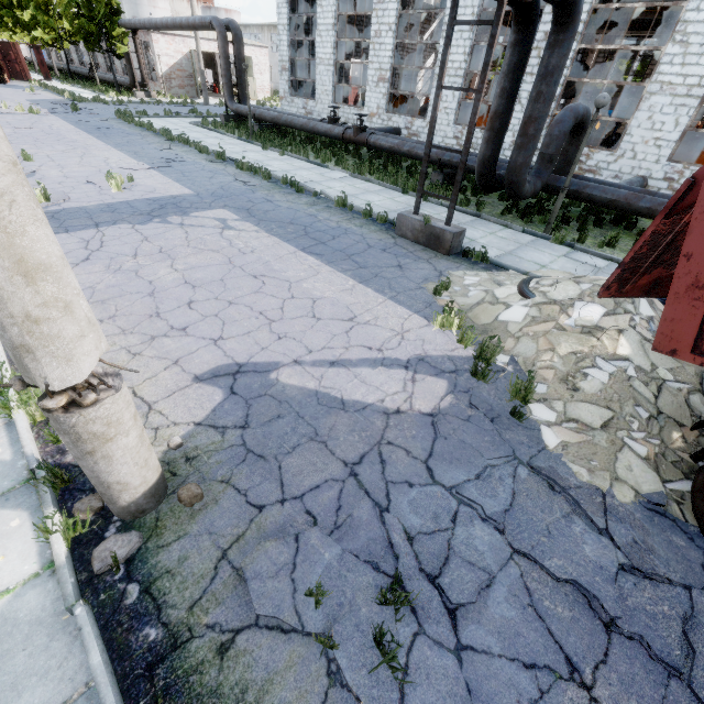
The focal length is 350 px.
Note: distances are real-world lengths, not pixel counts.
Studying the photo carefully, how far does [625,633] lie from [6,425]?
6321mm

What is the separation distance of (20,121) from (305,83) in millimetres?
17438

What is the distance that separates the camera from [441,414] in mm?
4504

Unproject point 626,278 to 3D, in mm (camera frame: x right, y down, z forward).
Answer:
(3250, -866, 4168)

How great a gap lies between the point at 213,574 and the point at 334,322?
398 cm

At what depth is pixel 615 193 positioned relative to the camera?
10477mm

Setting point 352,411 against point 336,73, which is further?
point 336,73

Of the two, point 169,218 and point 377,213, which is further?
point 377,213

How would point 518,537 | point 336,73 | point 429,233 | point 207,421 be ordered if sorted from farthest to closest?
point 336,73
point 429,233
point 207,421
point 518,537

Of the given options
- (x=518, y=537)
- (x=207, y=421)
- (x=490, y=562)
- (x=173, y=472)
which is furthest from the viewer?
(x=207, y=421)

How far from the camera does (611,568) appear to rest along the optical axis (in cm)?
314

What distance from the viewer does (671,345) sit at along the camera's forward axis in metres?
3.50

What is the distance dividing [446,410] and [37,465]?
4.30m

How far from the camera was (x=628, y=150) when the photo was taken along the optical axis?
43.1 ft

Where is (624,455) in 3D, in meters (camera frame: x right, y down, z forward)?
(3.15, 1.20, 4.07)

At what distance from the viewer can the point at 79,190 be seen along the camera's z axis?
1045cm

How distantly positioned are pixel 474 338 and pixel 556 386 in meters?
1.51

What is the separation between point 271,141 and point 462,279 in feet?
56.3

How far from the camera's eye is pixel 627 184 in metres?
11.5

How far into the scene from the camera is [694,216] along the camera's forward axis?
10.7ft

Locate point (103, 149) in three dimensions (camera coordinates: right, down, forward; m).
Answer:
(-10.60, -8.68, 15.05)

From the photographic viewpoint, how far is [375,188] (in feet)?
44.1
